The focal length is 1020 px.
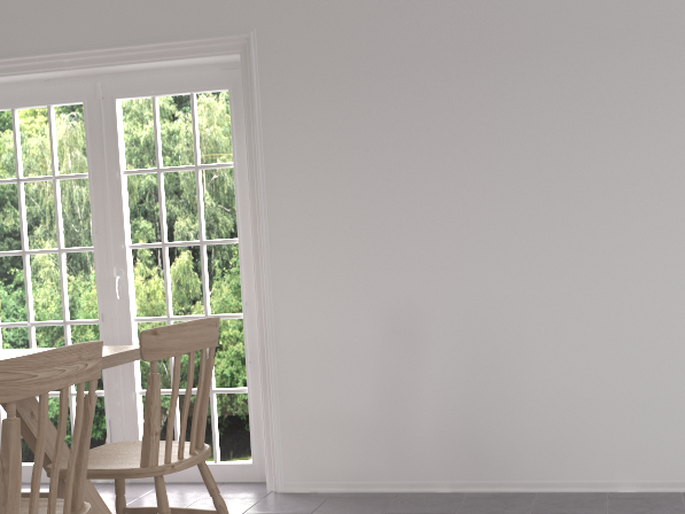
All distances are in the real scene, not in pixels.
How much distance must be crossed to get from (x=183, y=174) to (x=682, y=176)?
2314mm

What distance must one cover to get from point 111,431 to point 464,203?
2112 millimetres

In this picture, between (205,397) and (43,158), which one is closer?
(205,397)

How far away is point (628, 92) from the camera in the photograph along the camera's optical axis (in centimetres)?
421

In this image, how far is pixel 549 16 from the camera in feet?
14.1

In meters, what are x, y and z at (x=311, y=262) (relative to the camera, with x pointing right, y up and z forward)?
(-0.14, -0.02, 4.59)

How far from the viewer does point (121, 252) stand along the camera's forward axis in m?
5.05

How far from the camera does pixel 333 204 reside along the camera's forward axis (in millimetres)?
4553

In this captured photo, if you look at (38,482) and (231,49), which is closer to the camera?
(38,482)

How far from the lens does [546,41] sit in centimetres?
430

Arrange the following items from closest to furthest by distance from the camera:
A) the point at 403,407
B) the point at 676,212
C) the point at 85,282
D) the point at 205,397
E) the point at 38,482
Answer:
the point at 38,482
the point at 205,397
the point at 676,212
the point at 403,407
the point at 85,282

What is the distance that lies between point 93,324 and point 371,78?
1.86 metres

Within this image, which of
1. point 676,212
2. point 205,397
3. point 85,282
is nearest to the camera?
point 205,397

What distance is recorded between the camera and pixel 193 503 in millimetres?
4562

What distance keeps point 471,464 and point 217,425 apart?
129cm

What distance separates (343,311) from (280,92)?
1016 mm

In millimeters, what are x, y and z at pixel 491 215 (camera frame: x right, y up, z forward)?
(643, 180, 4371)

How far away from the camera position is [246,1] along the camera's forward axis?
4.64 metres

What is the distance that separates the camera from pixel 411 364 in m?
4.48

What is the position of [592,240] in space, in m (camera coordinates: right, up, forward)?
(1.06, 0.07, 4.26)

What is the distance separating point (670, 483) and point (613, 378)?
1.66 ft

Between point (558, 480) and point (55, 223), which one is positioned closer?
point (558, 480)

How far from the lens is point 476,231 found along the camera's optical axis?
439 cm
